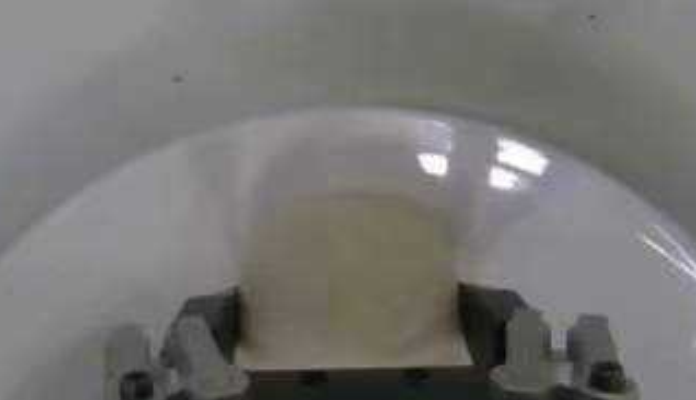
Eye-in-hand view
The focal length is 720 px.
Tell me the distance from the viewpoint to point [250, 217].
a) 0.056 m
b) 0.238 m
c) 0.116 m
Answer: b)
What's the camera's distance to point [513, 140]?
a) 0.237 m
b) 0.365 m
c) 0.564 m
Answer: a)
How far away does point [18, 272] sit from the point where this was shot?
a) 0.228 m
b) 0.118 m
Answer: a)
Estimate the distance from the camera to point [662, 256].
a) 0.355 m
b) 0.526 m
c) 0.240 m
Answer: c)
What's the depth of point [460, 189] in this frame?
a) 0.489 m
b) 0.240 m
c) 2.026 m
d) 0.995 m
Answer: b)
camera to point [563, 309] distance pls
a) 0.244 m
b) 0.854 m
c) 0.563 m
d) 0.371 m
Answer: a)
